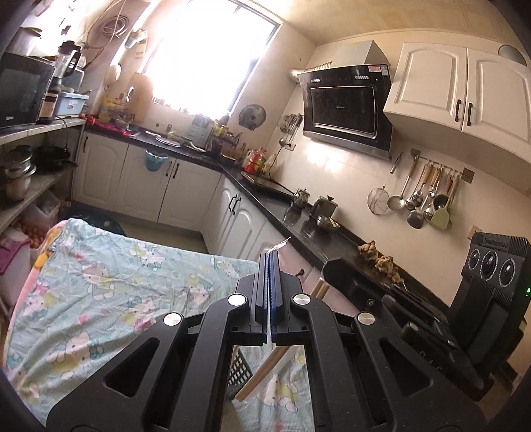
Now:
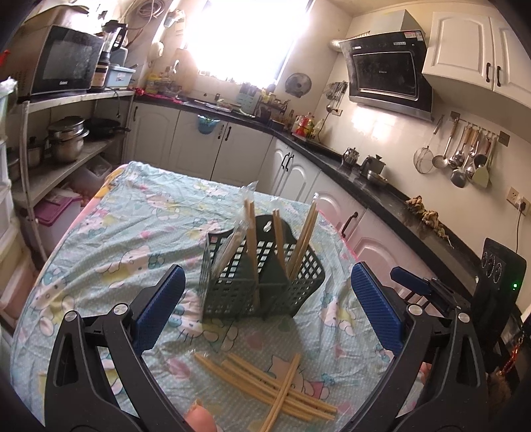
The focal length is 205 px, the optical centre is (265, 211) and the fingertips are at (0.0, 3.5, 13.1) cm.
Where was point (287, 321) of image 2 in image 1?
[225, 405]
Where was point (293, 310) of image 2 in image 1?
[231, 394]
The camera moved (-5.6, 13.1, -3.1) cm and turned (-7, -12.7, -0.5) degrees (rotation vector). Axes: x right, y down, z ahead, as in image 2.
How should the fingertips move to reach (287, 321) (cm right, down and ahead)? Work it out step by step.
Same point in image 1: (225, 405)
Lens distortion: too large to triangulate
Depth ≈ 32.6 cm
Right of the camera ≈ 3.9 cm
Down from the camera ≈ 19.5 cm
From the fingertips = (right, down, depth) - fingertips = (3.9, 19.5, 32.6) - (0.0, 3.5, 13.1) = (3.9, 16.0, 19.5) cm
Between the fingers? no
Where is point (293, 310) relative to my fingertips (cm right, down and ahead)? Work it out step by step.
Same point in image 1: (231, 394)
Lens distortion: too large to triangulate
Depth ≈ 33.6 cm
Right of the camera ≈ 5.1 cm
Down from the camera ≈ 17.6 cm
From the fingertips = (right, down, depth) - fingertips = (5.1, 17.6, 33.6) - (0.0, 3.5, 13.1) = (5.1, 14.1, 20.5) cm
Between the fingers? no
